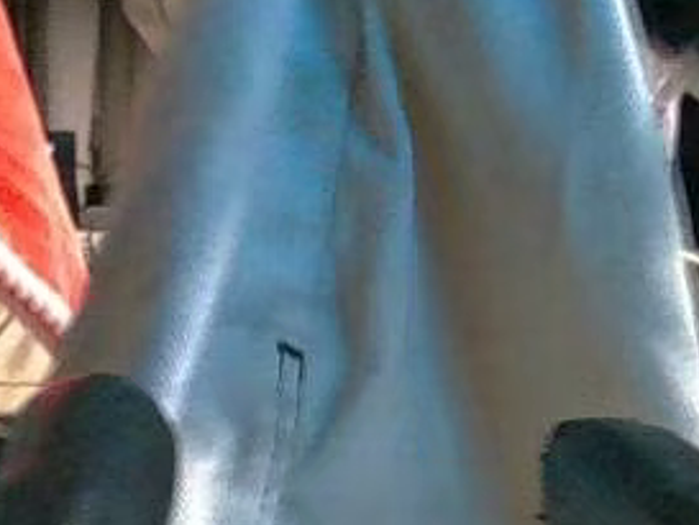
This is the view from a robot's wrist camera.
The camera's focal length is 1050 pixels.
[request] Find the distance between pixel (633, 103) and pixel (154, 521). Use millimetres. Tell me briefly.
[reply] Around 109 millimeters, point to point.
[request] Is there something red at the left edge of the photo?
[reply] Yes, there is something red along the left edge.
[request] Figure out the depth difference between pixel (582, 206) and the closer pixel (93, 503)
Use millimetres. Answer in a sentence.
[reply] Pixel (582, 206) is farther by 88 millimeters.
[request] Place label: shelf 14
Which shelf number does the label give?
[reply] Shelf 14
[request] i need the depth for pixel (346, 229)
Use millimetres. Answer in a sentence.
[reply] I'd say 165 millimeters.
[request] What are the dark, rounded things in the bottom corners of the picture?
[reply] They are most likely the fingertips of the gripper.
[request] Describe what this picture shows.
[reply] A close, blurry view of draped, pale blue and greyish-brown fabric with folds and a thin dark outline on it, with a red item at the left and dark gripper tips in the lower corners.
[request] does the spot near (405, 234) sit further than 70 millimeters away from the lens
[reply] yes
